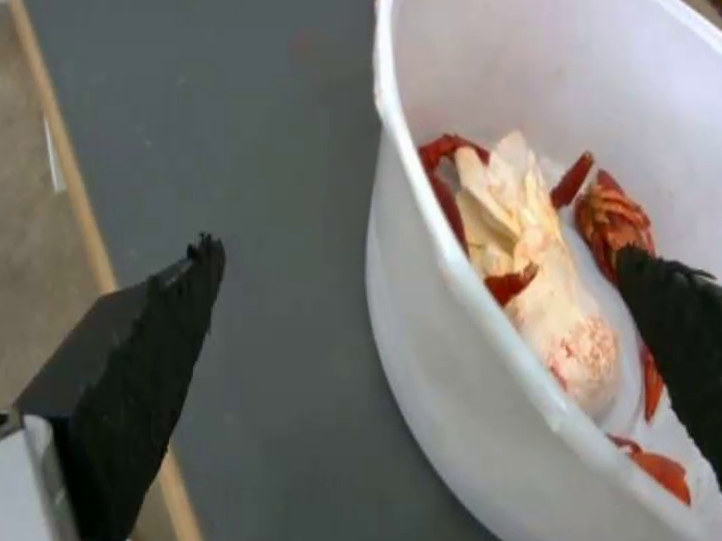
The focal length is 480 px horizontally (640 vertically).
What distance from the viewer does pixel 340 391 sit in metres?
0.219

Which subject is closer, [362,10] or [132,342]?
[132,342]

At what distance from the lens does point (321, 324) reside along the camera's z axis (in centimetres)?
23.1

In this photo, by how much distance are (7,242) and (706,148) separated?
1.155 metres

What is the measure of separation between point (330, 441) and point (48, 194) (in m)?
1.082

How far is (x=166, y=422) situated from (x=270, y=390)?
0.363 ft

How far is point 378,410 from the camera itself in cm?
21.9

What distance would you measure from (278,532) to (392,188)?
0.109 metres

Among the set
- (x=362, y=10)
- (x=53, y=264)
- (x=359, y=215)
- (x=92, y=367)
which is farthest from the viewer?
(x=53, y=264)

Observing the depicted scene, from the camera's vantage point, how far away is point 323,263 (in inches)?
9.71

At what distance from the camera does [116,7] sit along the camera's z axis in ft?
0.952

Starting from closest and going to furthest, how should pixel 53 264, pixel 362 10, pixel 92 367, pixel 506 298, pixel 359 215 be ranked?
1. pixel 92 367
2. pixel 506 298
3. pixel 359 215
4. pixel 362 10
5. pixel 53 264

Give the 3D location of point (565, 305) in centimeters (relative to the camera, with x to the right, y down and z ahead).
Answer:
(8.8, 1.1, 20.2)

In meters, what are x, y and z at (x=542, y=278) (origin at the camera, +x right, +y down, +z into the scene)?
(0.080, 0.003, 0.207)

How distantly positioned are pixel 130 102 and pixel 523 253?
0.211 m

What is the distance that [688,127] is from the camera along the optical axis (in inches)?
9.65

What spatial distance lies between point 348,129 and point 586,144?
0.465 feet

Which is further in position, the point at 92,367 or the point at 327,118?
the point at 327,118

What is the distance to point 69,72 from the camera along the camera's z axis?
0.850 ft

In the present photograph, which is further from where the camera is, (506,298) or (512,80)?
(512,80)

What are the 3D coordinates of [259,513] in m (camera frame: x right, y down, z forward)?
(-0.039, 0.070, 0.188)

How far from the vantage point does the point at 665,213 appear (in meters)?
0.256

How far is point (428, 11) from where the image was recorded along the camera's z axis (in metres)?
0.215
